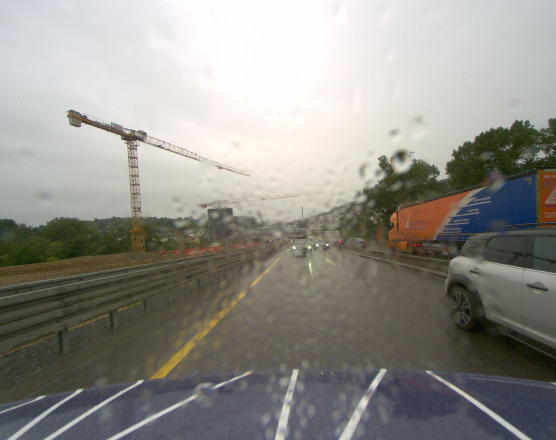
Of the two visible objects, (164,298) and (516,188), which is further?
(516,188)

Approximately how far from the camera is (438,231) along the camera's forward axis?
52.7 ft

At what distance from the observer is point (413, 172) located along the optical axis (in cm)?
6066

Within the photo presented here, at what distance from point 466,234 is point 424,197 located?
6403 cm

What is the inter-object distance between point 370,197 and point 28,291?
67.5 metres

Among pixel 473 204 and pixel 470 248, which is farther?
pixel 473 204

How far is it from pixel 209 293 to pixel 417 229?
54.7 feet

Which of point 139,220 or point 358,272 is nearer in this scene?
point 358,272

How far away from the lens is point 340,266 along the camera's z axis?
46.2 ft

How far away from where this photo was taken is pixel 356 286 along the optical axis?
27.4ft

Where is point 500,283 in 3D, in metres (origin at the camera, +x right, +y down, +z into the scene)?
(2.73, 0.78, 2.93)

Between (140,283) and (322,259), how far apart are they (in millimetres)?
15023

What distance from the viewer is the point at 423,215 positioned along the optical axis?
18.1 metres

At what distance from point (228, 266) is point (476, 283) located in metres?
10.0

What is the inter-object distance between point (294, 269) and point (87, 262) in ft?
112

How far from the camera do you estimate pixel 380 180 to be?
6509cm

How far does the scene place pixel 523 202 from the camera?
9.79m

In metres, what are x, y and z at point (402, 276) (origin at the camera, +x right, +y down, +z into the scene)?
(4.91, 2.24, 9.69)

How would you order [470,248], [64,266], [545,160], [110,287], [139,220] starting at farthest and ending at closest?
[139,220]
[545,160]
[64,266]
[110,287]
[470,248]

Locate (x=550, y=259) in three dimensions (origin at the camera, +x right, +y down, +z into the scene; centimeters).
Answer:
(397, 57, 345)

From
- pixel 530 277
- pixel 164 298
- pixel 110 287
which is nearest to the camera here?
pixel 530 277

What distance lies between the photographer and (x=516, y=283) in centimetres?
273

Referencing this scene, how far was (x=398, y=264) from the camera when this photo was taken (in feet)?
40.6
